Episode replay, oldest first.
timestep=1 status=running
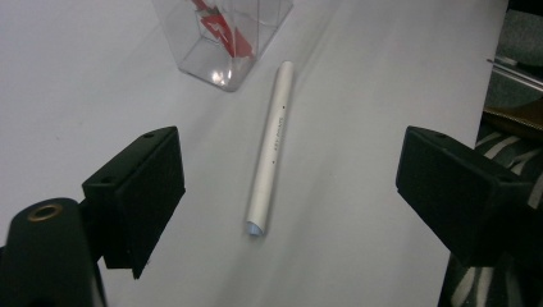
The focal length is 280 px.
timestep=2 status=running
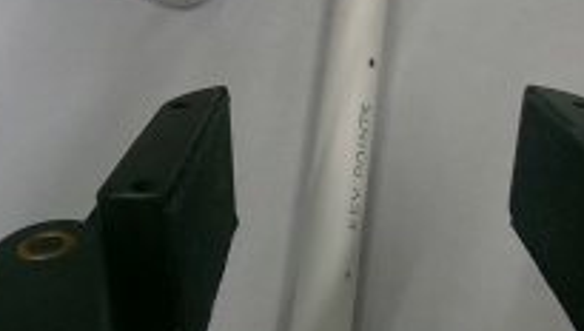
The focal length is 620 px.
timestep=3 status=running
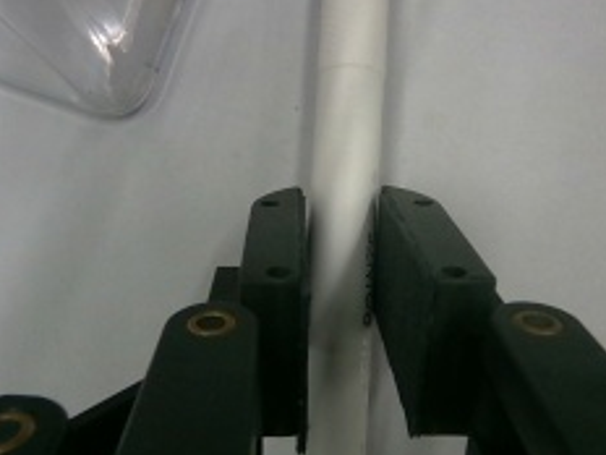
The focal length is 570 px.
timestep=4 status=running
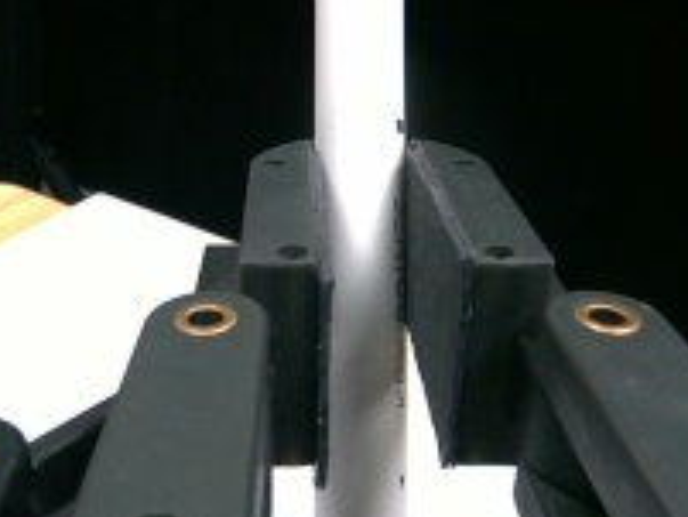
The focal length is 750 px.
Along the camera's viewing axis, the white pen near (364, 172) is 0.09 metres out.
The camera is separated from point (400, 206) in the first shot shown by 0.21 metres.
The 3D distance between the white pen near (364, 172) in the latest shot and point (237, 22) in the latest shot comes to 0.91 metres.
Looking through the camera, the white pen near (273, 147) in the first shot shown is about 0.21 metres away.
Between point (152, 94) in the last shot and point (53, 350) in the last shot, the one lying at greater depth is point (152, 94) in the last shot.
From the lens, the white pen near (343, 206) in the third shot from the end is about 0.13 metres away.
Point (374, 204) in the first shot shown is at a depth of 0.21 metres.
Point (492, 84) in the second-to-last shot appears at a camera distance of 0.11 metres.
